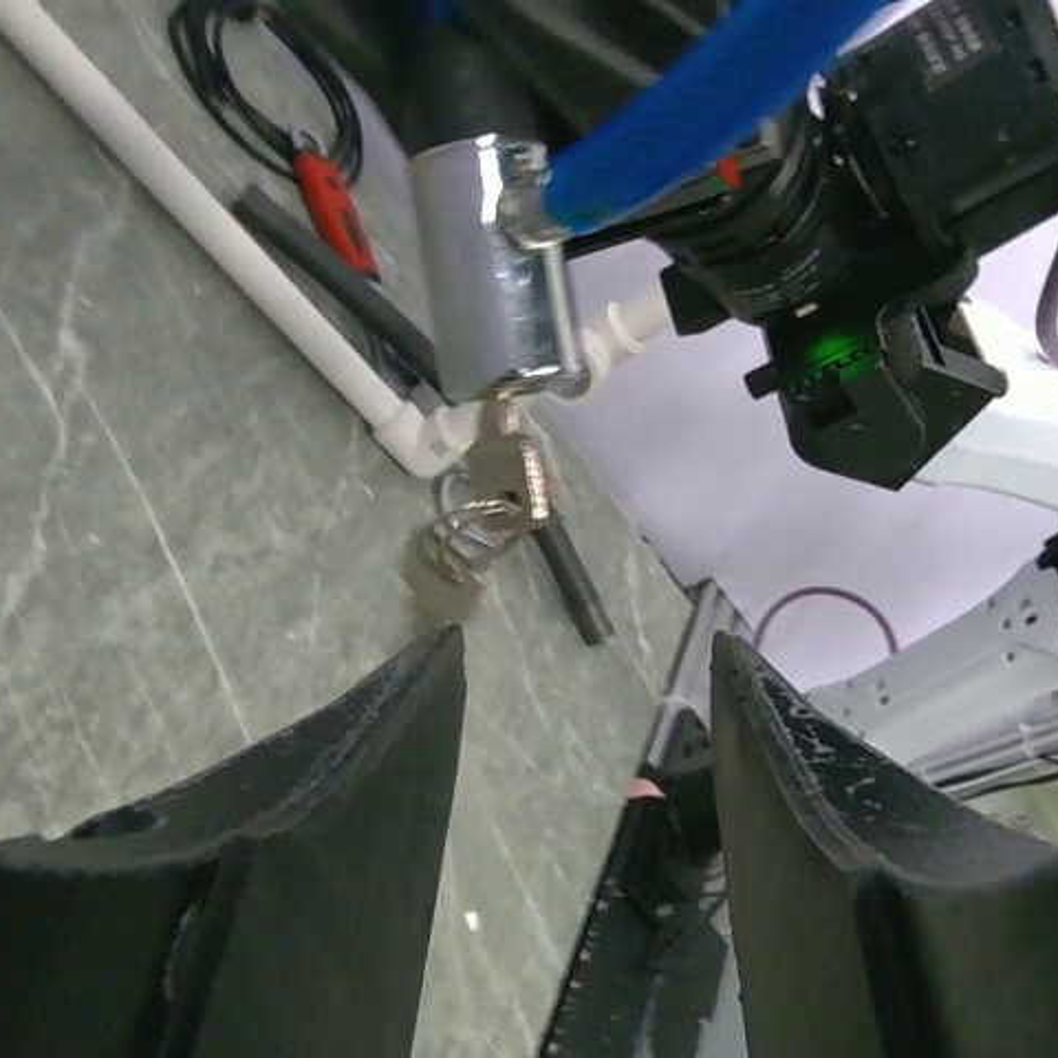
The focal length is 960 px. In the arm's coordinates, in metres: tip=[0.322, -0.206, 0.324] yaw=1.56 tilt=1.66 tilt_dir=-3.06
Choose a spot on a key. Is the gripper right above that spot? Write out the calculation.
Key: pixel (508, 472)
Going straight down, the gripper lands: left of the picture
Error right in the picture ≈ -0.018 m (measured in the arm's xy plane; from this camera angle, the point appears right of the landing spot)
Error up in the picture ≈ 0.027 m
Picture right, in the arm's axes = (cos(yaw), sin(yaw)) = (cos(1.56), sin(1.56)) = (0.011, 1.000)
Picture up, in the arm's axes = (-sin(yaw), cos(yaw)) = (-1.000, 0.011)
Move = error right * picture right + error up * picture up = -0.018 * (0.011, 1.000) + 0.027 * (-1.000, 0.011) = (-0.027, -0.018) m
Target = tip + move = (0.322, -0.206) + (-0.027, -0.018) = (0.295, -0.224) m
Distance to move = sqrt((-0.027)^2 + (-0.018)^2) = 0.032 m
Lined up (within 0.02 m)? 0.032 >= 0.02, so no
